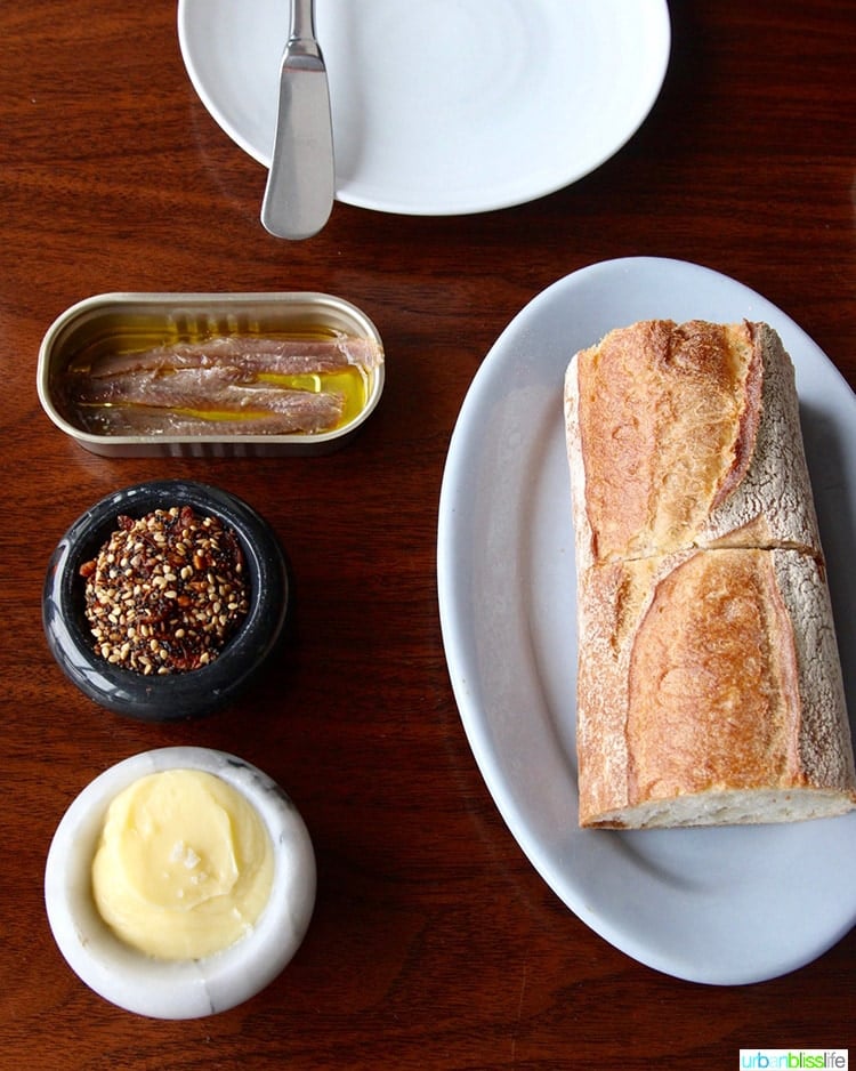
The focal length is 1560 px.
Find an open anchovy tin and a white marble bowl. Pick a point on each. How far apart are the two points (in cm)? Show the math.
Open anchovy tin: pixel (211, 375), depth: about 53.0 cm
White marble bowl: pixel (182, 975), depth: about 42.8 cm
Gap in the image plane: about 17.5 cm
Depth gap = 53.0 - 42.8 = 10.2 cm
Total distance = sqrt(gap in the image plane^2 + depth gap^2) = sqrt(17.5^2 + 10.2^2) = 20.3 cm
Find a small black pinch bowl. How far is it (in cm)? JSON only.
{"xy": [166, 685], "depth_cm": 45.4}
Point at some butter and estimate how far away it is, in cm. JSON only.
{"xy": [183, 866], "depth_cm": 42.8}
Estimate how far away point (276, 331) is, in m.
0.540
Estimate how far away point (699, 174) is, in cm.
59.2
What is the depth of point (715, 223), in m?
0.583
